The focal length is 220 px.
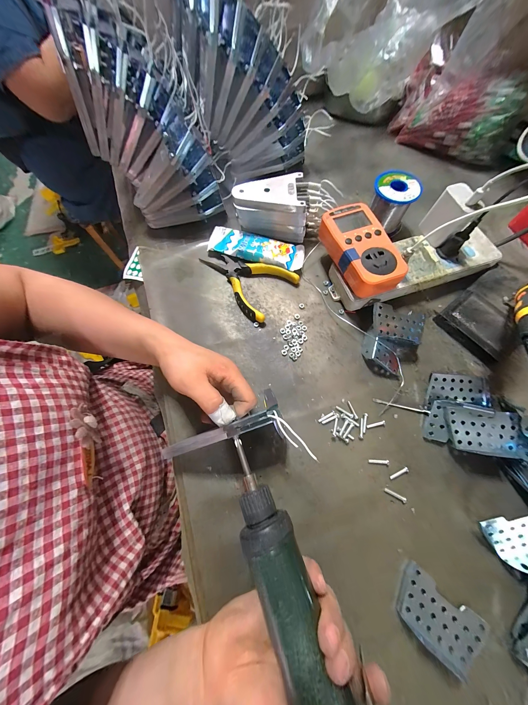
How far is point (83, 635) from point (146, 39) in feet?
2.081

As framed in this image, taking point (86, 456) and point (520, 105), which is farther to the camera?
point (520, 105)

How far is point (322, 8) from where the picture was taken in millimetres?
287

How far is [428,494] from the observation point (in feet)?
0.806

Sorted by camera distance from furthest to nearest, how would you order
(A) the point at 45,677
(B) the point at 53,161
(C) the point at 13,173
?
(C) the point at 13,173, (B) the point at 53,161, (A) the point at 45,677

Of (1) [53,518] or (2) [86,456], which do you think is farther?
(2) [86,456]

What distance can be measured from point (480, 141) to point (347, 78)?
0.821 feet

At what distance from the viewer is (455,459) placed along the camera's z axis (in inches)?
10.17

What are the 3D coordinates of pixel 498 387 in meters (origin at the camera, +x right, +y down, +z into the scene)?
(0.294, 0.044, 0.282)

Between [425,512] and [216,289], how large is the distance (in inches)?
14.85

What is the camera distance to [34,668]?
125 mm

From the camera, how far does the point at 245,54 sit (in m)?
0.321

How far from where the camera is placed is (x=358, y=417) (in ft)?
0.891

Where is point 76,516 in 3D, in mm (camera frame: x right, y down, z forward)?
(-139, 121, 165)

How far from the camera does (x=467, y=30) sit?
335 mm

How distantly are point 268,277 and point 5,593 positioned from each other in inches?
14.58

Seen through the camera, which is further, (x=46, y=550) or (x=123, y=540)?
(x=123, y=540)

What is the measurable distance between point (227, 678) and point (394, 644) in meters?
0.160

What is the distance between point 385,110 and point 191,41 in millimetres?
370

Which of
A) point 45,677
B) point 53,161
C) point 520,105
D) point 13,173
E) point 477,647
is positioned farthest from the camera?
point 13,173

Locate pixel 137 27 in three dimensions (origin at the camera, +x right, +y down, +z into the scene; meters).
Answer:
(-0.166, -0.426, 0.294)

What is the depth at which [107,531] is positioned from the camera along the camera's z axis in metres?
0.211

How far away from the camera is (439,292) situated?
0.330 m
